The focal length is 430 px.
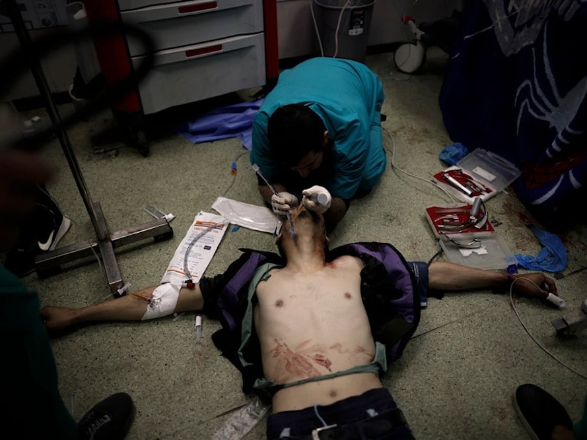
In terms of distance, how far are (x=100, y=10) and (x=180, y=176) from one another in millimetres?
803

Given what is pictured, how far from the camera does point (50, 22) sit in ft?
7.76

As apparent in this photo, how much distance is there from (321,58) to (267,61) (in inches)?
19.9

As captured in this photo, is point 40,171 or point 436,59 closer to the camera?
point 40,171

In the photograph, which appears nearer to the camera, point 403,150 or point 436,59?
point 403,150

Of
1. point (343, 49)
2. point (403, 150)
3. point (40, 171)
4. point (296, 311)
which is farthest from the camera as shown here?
point (343, 49)

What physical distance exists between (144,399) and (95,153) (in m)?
1.48

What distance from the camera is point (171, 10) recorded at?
77.7 inches

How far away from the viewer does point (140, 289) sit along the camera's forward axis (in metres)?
1.62

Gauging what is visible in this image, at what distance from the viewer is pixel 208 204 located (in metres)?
2.03

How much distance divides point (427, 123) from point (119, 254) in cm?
190

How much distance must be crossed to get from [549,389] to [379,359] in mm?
616

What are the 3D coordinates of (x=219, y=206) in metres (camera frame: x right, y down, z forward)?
(-0.35, -0.07, 2.02)

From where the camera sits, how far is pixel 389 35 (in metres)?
3.34

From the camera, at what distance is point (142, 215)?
1.98 metres

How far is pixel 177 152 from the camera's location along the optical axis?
7.72 feet

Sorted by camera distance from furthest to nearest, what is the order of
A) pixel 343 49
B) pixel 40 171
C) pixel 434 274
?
pixel 343 49 → pixel 434 274 → pixel 40 171

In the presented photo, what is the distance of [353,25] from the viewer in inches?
110

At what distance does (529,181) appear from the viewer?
6.56ft

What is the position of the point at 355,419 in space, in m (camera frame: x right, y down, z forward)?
(0.16, 0.50, 1.06)

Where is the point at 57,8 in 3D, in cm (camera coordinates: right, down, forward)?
(-128, -115, 234)

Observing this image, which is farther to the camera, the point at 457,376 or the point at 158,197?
the point at 158,197

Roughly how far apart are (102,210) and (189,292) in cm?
76
